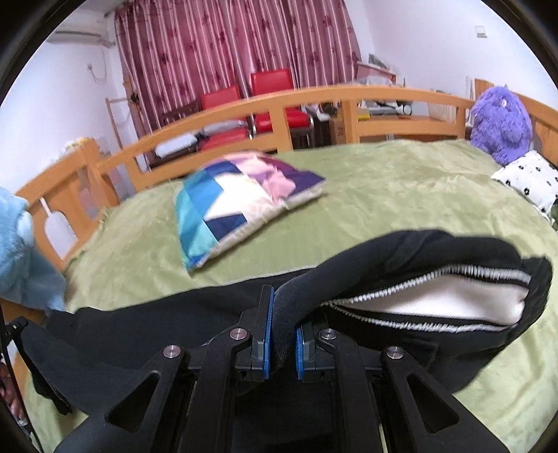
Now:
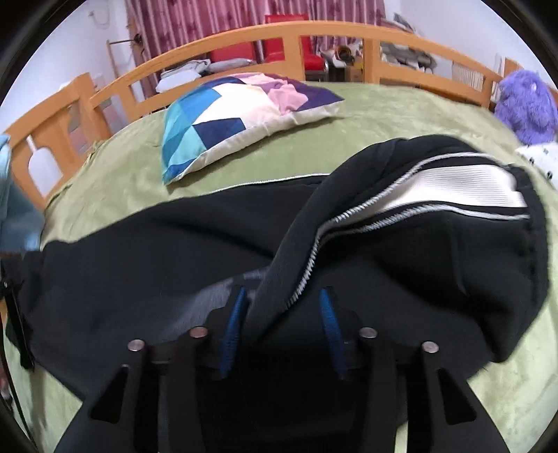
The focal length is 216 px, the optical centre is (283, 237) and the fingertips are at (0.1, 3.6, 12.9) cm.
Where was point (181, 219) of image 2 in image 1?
[212, 304]
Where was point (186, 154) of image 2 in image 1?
[202, 246]
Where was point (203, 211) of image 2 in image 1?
[229, 299]
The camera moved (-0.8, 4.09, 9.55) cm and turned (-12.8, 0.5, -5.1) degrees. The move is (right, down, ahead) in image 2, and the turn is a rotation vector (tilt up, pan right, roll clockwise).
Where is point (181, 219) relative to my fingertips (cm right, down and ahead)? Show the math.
Same point in image 1: (212, 304)
Lens distortion: too large to triangulate
Depth by eye ≈ 20.9 cm
Right of the camera ≈ -10.8 cm
Down from the camera ≈ -2.0 cm
From the fingertips = (right, down, depth) - fingertips = (-10.8, -2.0, 20.9) - (0.1, 3.6, 12.9) = (-10.9, -5.6, 8.0) cm
Is that point where the fingertips would close? no
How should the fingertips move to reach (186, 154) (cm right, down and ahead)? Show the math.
Same point in image 1: (202, 246)
Lens distortion: too large to triangulate
Depth by eye ≈ 27.6 cm
Right of the camera ≈ -14.3 cm
Down from the camera ≈ -12.2 cm
From the fingertips = (right, down, depth) - fingertips = (-14.3, -12.2, 27.6) - (0.1, 3.6, 12.9) = (-14.4, -15.8, 14.7) cm
Is that point where the fingertips would close? no
